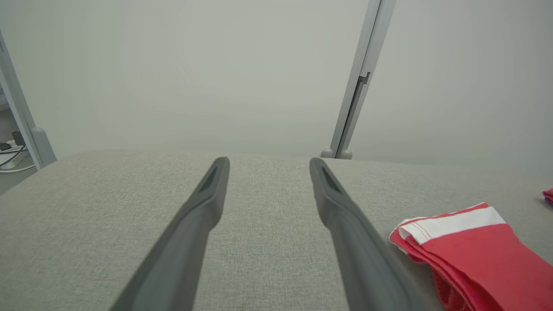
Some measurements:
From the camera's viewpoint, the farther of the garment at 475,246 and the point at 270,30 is the point at 270,30.
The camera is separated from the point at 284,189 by 31.8 cm.
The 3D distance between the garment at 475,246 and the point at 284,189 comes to 22.1 cm.
